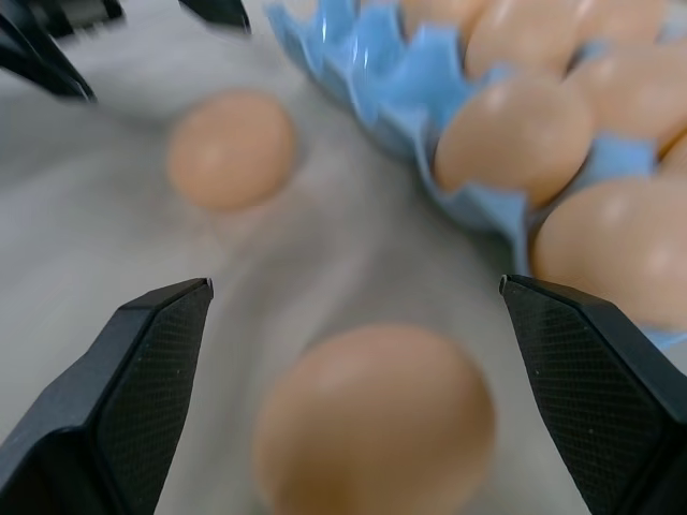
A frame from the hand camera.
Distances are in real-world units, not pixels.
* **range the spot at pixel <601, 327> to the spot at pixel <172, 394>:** 2.9 inches
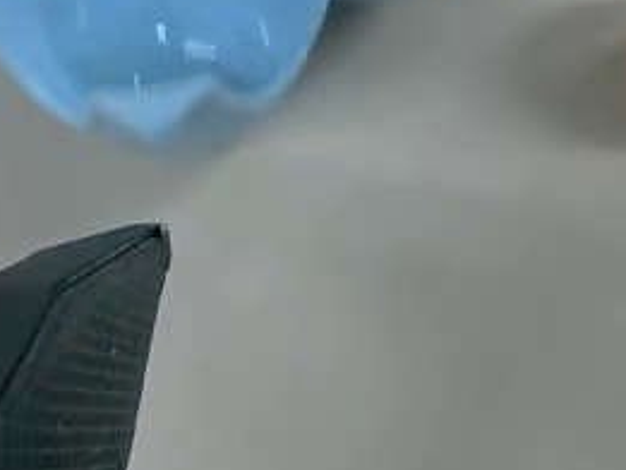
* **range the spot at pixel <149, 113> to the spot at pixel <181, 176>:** 0.5 inches
